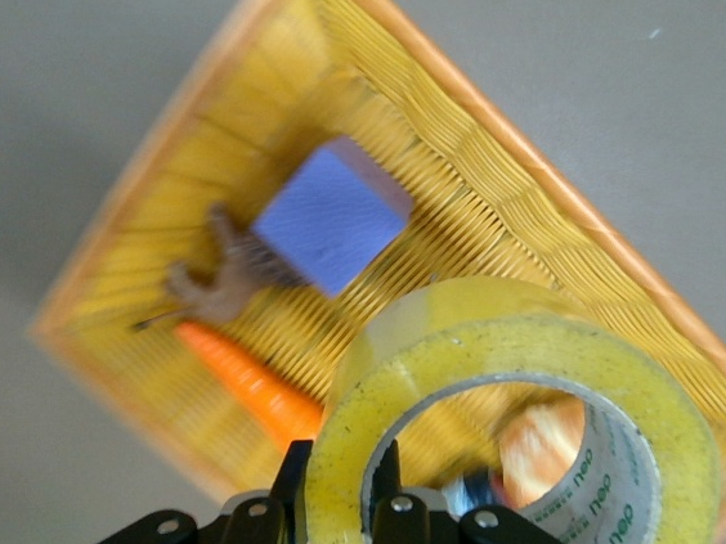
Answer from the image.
How far are the surface at column 684, row 81 and the tape at column 515, row 412 from each other in cm? A rough figure will do. Just the number.
23
Is the tape at column 515, row 412 or the surface at column 684, row 81 the nearer one?
surface at column 684, row 81
Figure out the depth difference between the surface at column 503, row 481 and the closer surface at column 385, row 374
Report lengths in cm. A rough figure will do. Just the number.
21
Quick one: the surface at column 97, row 536 nearer the lens than the surface at column 201, row 356?
no
how far away is the surface at column 322, row 279 from the camera in this shot
Report lengths in cm. A rough figure will do. Just the number.
28
Checking: how far is the surface at column 322, row 279 from the surface at column 503, row 481 in cm? A rough figure will do. Just the number.
19
What's the depth of the surface at column 631, row 36 in this frame in cm? A rough figure will do. Just the number.
29
Based on this photo, what's the distance between the surface at column 385, row 374 and the surface at column 201, row 356 in cm? A rough figure will do. Just the number.
26
